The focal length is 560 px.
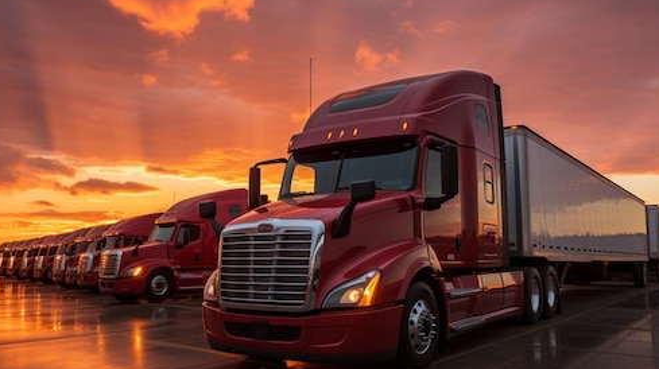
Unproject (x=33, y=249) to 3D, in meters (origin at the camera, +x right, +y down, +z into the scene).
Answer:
(-20.65, 4.59, 40.36)

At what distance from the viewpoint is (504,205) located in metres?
9.78

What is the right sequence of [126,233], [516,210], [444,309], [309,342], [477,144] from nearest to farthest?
[309,342] → [444,309] → [477,144] → [516,210] → [126,233]

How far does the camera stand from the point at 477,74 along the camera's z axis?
30.9 ft

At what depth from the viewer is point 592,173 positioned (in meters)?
16.2

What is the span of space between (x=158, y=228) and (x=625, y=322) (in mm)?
14881

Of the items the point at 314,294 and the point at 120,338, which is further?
the point at 120,338

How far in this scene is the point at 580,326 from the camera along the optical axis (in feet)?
35.2

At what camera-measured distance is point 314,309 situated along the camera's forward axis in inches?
239

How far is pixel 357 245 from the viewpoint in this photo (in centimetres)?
638

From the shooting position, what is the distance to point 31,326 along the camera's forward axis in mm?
11883

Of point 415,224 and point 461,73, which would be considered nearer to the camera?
point 415,224

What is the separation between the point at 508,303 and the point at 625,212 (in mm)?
13618

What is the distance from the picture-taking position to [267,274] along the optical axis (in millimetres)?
6378

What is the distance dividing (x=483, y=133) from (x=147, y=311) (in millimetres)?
10699

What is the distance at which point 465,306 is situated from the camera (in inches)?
311

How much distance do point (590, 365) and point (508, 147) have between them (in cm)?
516

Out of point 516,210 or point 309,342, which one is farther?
point 516,210

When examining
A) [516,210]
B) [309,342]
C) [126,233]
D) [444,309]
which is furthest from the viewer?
[126,233]

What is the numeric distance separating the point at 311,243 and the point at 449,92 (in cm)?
359

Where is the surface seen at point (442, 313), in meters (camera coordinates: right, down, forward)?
(1.49, 1.69, 7.23)

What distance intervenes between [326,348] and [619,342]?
5518 millimetres

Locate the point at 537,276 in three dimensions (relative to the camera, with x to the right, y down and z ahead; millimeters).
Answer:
(4314, 1916, 11318)
